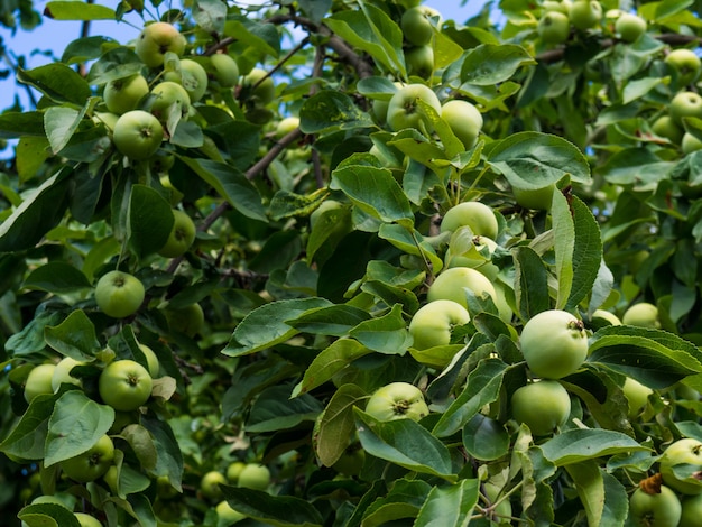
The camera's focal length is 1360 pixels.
The green apple at (554, 343) is approximately 5 centimeters in width.
A grasp on the unripe apple at (158, 43) requires a jaw opening of about 5 centimeters.
Of the unripe apple at (158, 43) and the green leaf at (269, 325), the one sitting further away is the unripe apple.
